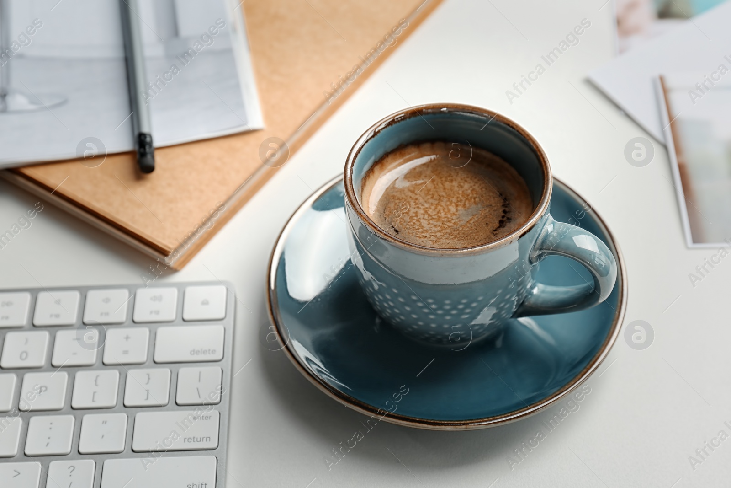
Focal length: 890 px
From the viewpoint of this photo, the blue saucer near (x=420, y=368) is 32cm away.
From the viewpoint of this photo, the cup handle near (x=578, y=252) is 29cm away.
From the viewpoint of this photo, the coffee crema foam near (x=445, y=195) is 33cm away.
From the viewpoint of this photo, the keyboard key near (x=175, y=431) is 32cm away.
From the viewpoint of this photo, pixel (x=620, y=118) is 40cm away.
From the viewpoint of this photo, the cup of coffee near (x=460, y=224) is 32cm away.
